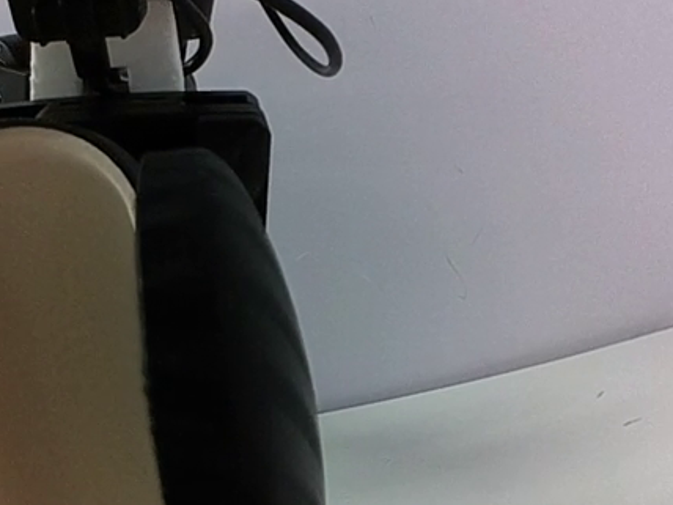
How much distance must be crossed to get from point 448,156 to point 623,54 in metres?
0.270

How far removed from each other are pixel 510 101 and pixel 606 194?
0.589ft

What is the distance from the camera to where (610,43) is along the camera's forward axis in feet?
1.871

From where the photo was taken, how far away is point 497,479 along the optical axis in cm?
49.5

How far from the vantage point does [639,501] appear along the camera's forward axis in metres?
0.424

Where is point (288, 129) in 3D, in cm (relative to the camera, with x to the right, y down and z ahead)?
(-4.9, -12.8, 55.4)

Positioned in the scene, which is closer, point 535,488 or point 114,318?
point 114,318

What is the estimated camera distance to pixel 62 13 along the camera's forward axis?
0.113 m

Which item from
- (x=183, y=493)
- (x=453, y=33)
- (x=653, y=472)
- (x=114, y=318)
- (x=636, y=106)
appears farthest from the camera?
(x=636, y=106)

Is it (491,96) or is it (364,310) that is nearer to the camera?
(491,96)

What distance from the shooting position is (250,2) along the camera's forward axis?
1.669 feet

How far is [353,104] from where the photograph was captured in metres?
0.555

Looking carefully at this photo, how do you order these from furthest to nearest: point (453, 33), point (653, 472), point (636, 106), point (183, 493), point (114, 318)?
point (636, 106) > point (453, 33) > point (653, 472) > point (114, 318) > point (183, 493)

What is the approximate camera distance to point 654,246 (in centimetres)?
66.3

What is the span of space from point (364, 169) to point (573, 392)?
36.4 centimetres

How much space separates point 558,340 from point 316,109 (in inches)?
17.06

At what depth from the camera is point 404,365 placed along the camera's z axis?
0.658m

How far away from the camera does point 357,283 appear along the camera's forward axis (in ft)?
2.022

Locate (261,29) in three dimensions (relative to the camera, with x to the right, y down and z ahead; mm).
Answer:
(-72, -229, 518)

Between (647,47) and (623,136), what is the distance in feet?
0.395

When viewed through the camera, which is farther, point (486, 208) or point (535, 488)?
point (486, 208)

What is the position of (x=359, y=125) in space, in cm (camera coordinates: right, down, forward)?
(2.5, -13.5, 56.3)
